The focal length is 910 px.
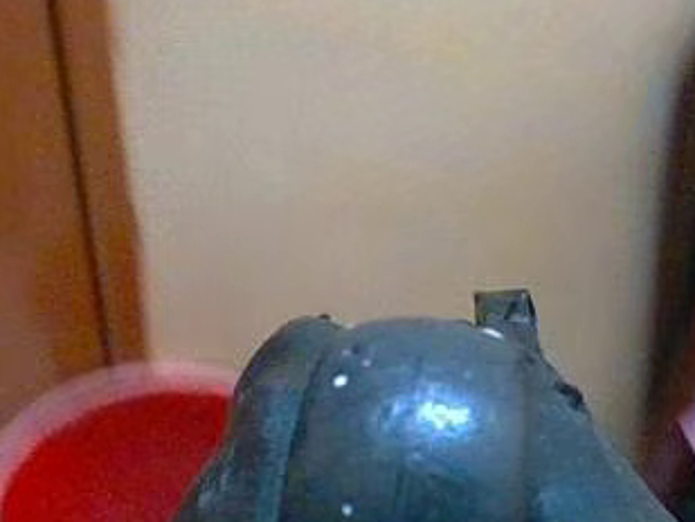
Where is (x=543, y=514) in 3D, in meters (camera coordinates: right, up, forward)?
(0.014, -0.017, 0.062)

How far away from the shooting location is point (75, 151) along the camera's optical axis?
68.4cm

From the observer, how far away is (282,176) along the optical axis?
0.721 meters

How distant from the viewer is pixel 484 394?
0.209ft

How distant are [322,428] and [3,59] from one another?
0.640 metres

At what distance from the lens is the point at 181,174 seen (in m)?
0.709

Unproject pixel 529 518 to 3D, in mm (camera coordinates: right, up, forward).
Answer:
(12, -18, 62)

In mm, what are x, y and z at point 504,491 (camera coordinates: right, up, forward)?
(10, -15, 60)

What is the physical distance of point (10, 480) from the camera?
74.2 cm

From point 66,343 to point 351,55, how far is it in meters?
0.354

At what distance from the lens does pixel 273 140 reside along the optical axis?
0.701 metres

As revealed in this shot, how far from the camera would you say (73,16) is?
621mm

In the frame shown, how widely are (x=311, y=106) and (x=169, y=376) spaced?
0.279 m

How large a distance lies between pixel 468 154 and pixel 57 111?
0.315 meters

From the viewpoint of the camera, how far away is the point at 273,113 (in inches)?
27.04

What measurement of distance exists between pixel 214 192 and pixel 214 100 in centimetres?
8.0

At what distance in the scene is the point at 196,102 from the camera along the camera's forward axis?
0.675 metres
